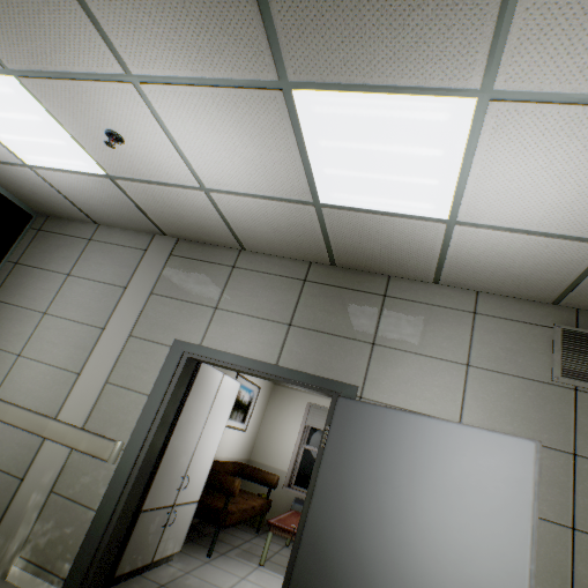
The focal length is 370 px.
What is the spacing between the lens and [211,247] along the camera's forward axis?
4184 mm

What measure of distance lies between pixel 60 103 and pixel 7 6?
671 millimetres

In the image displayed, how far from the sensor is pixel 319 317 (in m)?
3.54

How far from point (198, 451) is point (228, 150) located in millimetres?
3425

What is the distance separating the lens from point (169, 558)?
4.39 m

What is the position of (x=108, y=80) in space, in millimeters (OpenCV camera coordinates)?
(-1153, -1341, 2394)

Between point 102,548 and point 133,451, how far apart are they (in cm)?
72

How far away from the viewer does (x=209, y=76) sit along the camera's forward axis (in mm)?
2081

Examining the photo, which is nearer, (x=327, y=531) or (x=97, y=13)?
(x=97, y=13)

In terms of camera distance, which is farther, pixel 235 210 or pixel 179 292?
pixel 179 292

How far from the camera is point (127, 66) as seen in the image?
222cm

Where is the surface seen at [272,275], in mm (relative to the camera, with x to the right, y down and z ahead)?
(-210, -193, 3856)

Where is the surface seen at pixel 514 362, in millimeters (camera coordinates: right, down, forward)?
(1851, 569, 2962)

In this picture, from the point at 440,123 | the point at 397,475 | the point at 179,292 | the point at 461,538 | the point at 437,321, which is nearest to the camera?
the point at 440,123

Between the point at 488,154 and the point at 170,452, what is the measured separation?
3846 millimetres

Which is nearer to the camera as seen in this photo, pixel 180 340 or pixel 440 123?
pixel 440 123

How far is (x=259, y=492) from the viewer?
7650mm

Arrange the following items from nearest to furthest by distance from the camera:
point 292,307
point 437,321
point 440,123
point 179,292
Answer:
point 440,123 → point 437,321 → point 292,307 → point 179,292

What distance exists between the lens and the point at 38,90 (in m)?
2.69

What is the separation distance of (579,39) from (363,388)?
262cm

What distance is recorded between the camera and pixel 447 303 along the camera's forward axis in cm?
330

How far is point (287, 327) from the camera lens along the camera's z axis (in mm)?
3572

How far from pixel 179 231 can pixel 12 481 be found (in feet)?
9.02
